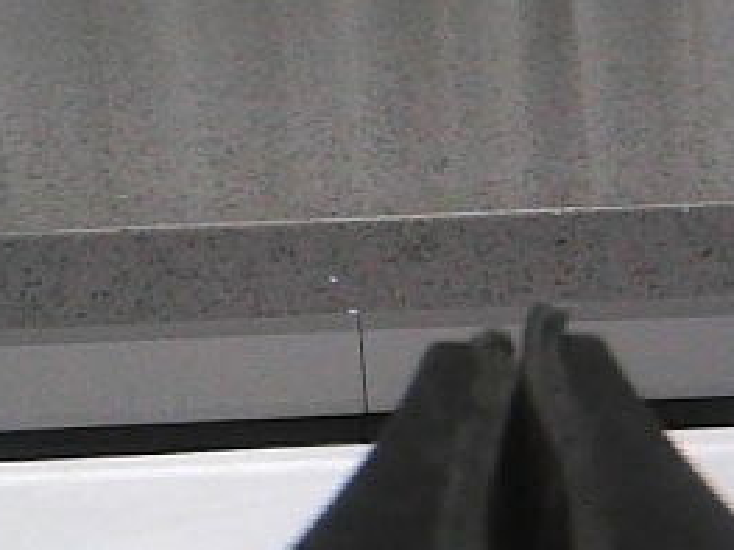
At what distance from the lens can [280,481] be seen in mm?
548

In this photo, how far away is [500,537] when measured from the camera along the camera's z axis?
0.343 feet

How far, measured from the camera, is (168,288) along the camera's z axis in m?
0.543

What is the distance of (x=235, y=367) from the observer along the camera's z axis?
1.856 ft

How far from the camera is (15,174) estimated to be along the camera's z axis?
617mm

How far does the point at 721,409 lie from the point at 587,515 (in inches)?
19.24

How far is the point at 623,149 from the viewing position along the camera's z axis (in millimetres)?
580

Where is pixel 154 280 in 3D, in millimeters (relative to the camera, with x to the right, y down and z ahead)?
(-81, 1, 542)

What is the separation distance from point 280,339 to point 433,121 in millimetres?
146

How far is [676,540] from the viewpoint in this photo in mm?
84

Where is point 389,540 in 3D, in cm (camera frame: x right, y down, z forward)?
(0.2, 1.6, 8.8)

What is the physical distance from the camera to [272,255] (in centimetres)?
53.4

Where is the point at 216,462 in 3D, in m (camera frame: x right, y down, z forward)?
(-0.058, 0.073, 0.565)

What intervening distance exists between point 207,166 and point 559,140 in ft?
0.507

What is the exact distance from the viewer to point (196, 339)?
1.831 ft

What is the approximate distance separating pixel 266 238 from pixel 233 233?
0.042ft

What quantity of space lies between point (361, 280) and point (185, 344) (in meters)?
0.078

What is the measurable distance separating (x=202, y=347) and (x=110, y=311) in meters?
0.039
